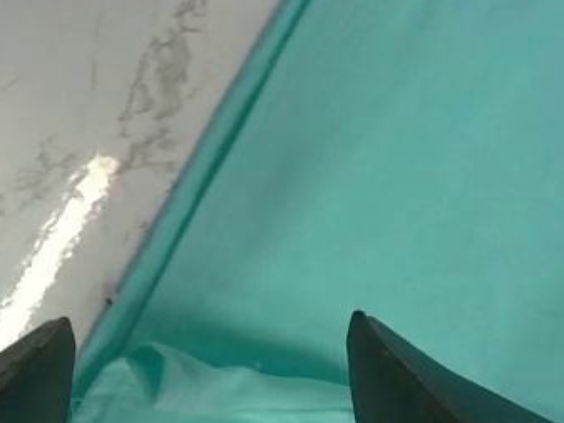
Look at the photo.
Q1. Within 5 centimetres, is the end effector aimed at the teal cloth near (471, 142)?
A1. No.

